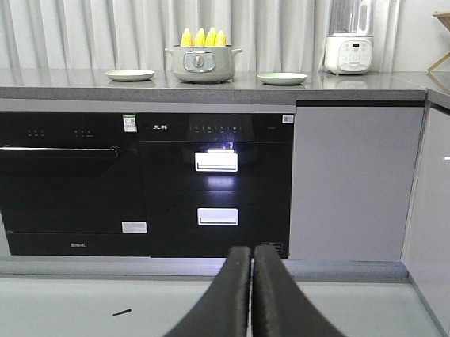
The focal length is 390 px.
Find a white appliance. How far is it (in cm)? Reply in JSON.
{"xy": [349, 41], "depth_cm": 174.3}
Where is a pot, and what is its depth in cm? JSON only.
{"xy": [196, 63], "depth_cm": 146.6}
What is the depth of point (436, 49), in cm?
194.1
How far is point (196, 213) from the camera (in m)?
1.611
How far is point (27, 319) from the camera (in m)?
1.483
